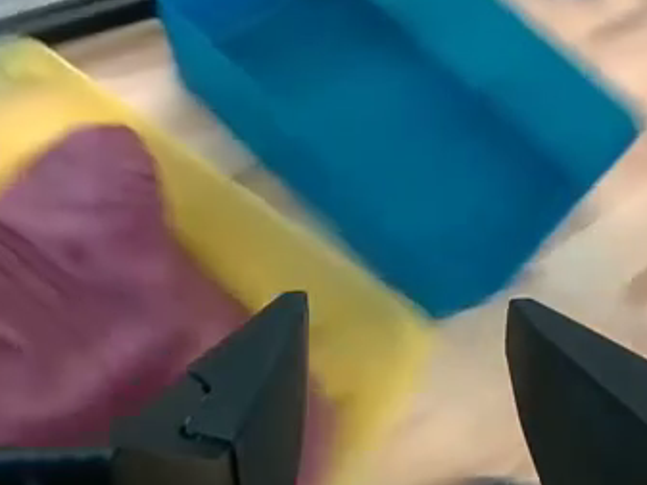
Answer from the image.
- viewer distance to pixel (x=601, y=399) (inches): 2.9
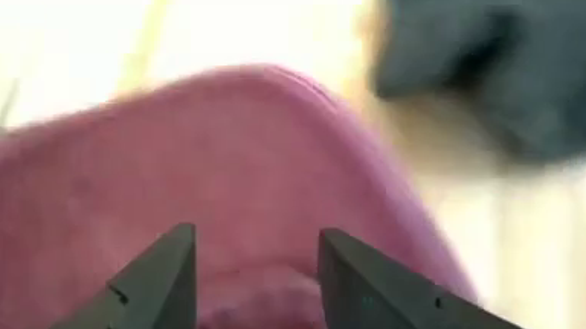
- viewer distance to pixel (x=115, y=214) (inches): 6.6
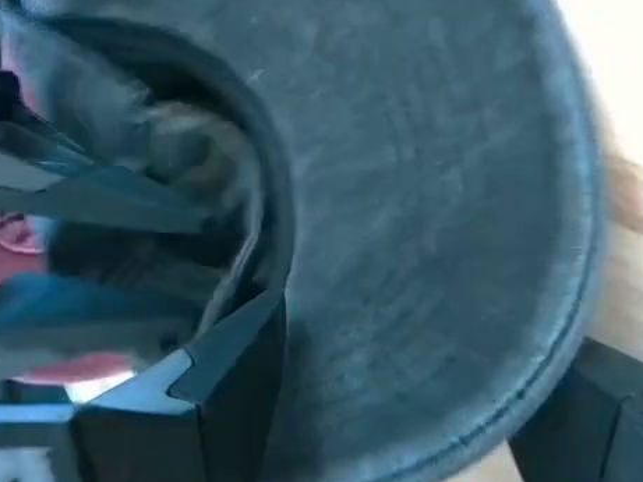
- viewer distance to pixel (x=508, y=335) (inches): 3.3
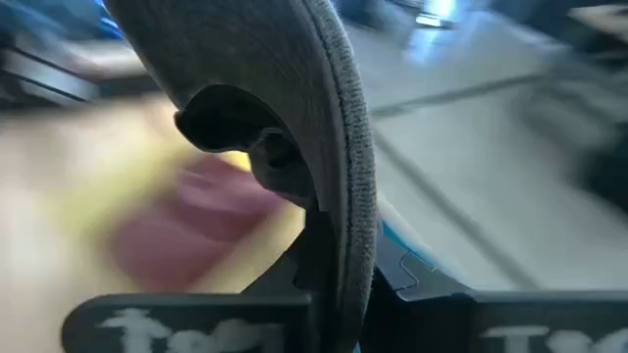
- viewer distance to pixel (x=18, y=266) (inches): 12.8
